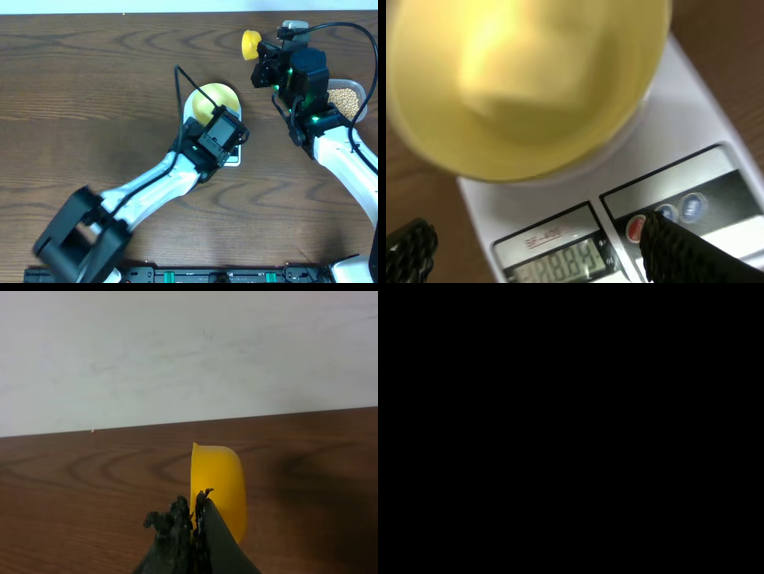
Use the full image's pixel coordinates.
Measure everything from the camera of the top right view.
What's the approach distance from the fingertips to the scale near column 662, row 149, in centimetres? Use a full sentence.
The along-axis distance from the fingertips to the scale near column 662, row 149 works out to 4.9 centimetres.

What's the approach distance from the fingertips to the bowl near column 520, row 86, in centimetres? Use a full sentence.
The along-axis distance from the fingertips to the bowl near column 520, row 86 works out to 7.3 centimetres.

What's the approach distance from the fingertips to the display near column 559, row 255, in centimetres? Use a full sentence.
The along-axis distance from the fingertips to the display near column 559, row 255 works out to 3.2 centimetres.

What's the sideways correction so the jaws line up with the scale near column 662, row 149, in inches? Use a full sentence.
I need to move sideways to line up with the scale near column 662, row 149, and the move is 2.6 inches right.

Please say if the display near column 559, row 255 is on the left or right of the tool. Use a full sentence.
Relative to the gripper, the display near column 559, row 255 is on the right.

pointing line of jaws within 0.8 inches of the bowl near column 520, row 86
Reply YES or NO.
NO

